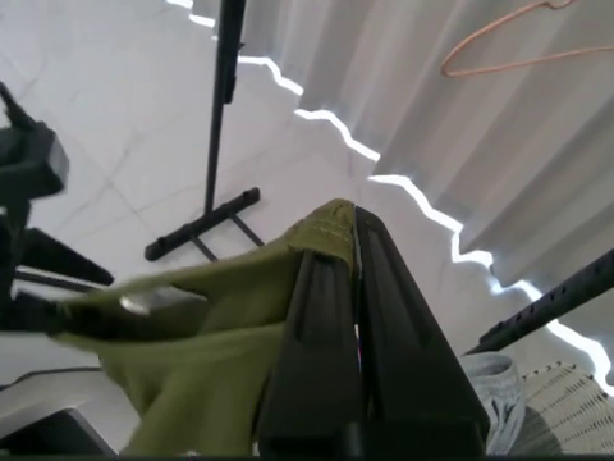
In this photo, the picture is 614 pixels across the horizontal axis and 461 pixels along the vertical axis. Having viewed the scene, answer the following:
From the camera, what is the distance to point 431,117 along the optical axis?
133.7cm

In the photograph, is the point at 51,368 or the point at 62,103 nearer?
the point at 51,368

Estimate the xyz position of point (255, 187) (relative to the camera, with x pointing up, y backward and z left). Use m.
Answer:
(0.139, -1.335, 0.166)

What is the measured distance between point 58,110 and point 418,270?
1280 millimetres

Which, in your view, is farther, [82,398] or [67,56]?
[67,56]

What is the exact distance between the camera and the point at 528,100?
110.3cm

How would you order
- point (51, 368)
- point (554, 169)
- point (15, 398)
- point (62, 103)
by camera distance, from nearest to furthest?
point (15, 398) → point (51, 368) → point (554, 169) → point (62, 103)

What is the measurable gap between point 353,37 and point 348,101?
236 mm

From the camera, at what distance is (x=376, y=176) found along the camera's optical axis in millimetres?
1545

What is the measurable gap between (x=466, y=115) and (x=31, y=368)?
1.32m

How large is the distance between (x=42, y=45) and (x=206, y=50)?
593mm

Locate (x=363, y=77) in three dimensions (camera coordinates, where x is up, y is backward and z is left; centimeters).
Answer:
(54.6, -147.2, -20.4)

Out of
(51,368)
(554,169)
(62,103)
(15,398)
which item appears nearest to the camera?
(15,398)

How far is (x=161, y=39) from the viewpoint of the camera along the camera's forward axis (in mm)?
1695

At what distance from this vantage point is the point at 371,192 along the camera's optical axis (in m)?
1.50

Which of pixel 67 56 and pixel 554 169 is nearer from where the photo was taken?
pixel 554 169

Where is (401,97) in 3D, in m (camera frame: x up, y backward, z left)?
(0.449, -1.396, -0.319)

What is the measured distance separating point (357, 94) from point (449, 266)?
2.316 ft

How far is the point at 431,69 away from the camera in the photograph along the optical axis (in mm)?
1232

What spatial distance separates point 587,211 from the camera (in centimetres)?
108.7

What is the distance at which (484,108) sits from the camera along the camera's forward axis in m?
1.20

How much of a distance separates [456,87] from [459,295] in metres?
0.65

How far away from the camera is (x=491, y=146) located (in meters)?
1.24
